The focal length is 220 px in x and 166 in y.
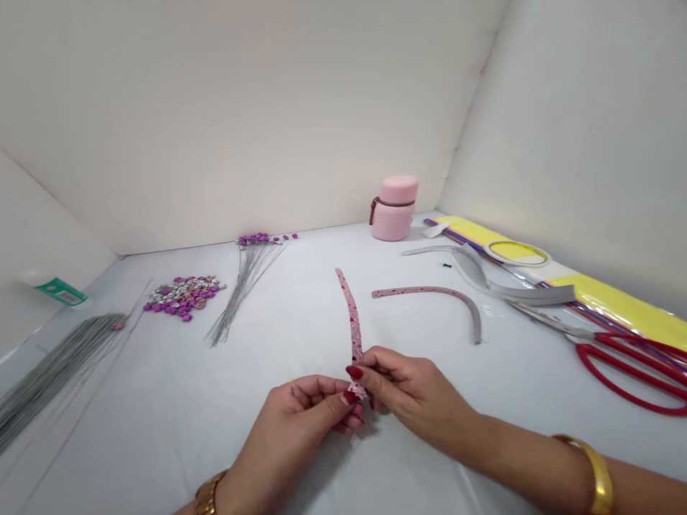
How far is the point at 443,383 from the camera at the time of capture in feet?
0.639

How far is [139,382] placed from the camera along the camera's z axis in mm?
222

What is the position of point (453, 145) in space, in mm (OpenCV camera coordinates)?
(243, -342, 561)

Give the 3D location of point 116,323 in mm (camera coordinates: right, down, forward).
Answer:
(-344, 134, 285)

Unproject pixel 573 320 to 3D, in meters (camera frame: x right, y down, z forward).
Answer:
(0.294, 0.110, 0.346)

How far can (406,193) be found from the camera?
0.442 metres

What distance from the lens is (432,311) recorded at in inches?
13.51

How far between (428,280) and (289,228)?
37.4 cm

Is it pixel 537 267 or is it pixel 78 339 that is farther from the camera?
pixel 537 267

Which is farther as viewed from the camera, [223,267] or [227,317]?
[223,267]

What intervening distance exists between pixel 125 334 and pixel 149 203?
0.529m

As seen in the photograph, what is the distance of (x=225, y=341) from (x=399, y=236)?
16.41 inches

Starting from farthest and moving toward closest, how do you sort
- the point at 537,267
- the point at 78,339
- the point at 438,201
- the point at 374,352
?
the point at 438,201 → the point at 537,267 → the point at 78,339 → the point at 374,352

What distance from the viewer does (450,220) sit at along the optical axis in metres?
0.551

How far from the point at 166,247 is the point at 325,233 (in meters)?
0.383

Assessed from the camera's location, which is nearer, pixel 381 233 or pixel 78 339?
pixel 78 339

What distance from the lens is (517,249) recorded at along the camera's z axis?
0.467 metres

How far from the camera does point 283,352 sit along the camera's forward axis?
0.898 feet

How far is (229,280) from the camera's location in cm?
38.1

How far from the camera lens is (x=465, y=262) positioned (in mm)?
442

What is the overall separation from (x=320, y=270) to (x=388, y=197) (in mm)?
225

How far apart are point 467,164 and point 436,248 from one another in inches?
11.26

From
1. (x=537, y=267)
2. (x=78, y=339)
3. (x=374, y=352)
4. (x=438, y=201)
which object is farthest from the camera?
(x=438, y=201)
